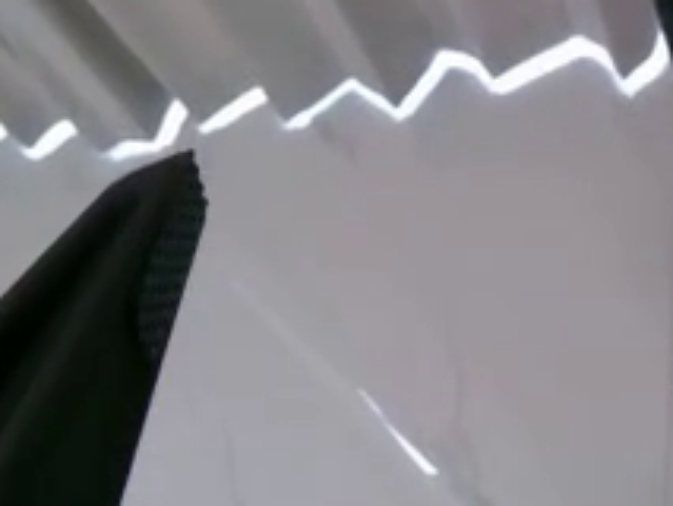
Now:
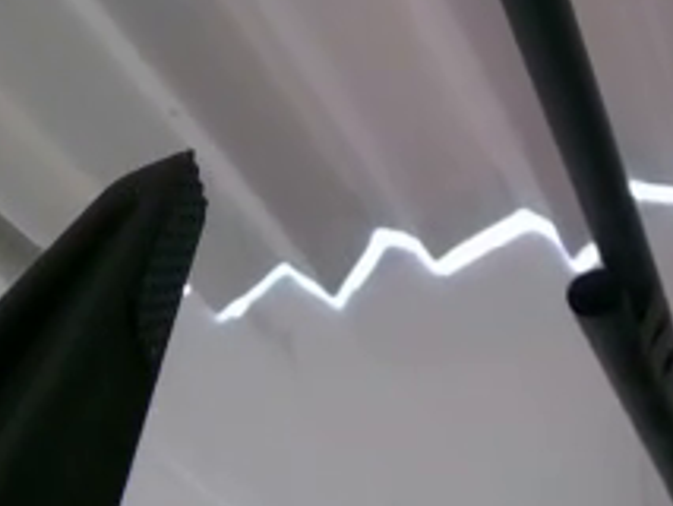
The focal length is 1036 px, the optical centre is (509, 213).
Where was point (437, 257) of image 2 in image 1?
[495, 77]
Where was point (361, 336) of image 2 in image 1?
[420, 148]
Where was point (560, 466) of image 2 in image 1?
[599, 260]
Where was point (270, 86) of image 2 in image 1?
out of view
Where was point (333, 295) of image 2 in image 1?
[396, 107]
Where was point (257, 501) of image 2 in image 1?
[320, 281]
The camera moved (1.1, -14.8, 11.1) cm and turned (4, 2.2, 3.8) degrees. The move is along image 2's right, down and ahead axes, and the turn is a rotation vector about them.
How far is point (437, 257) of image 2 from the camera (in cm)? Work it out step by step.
Same point in image 1: (495, 77)
Lens distortion: small
With the camera's turn undone = (495, 77) rotated by (-4, -2.2, -3.8) degrees = (449, 152)
Disparity in y = 152 - 257 = -105 px
Pixels from centre = 152 - 213 = -61 px
Depth = (focal length * move down - pixels from centre * move ahead) / disparity = (1036 * (-14.8) - (-61) * 11.1) / (-105) = (-15332.8 - (-677.1)) / (-105) = -14655.7 / (-105) = 139.6 cm
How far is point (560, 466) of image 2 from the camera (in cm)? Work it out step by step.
Same point in image 1: (599, 260)
Lens distortion: small
With the camera's turn undone = (599, 260) rotated by (-4, -2.2, -3.8) degrees = (565, 328)
Disparity in y = 328 - 466 = -138 px
Pixels from centre = 328 - 213 = 115 px
Depth = (focal length * move down - pixels from centre * move ahead) / disparity = (1036 * (-14.8) - 115 * 11.1) / (-138) = (-15332.8 - 1276.5) / (-138) = -16609.3 / (-138) = 120.4 cm
